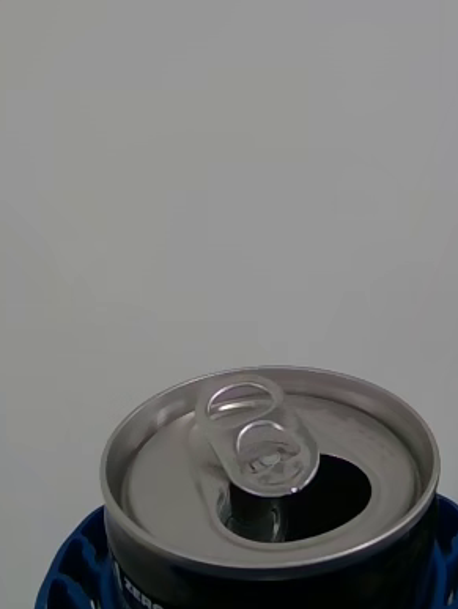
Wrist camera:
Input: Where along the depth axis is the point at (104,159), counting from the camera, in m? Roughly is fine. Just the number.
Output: 0.27
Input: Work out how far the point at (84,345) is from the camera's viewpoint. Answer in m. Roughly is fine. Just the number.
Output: 0.29
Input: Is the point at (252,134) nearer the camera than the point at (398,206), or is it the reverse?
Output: point at (252,134)
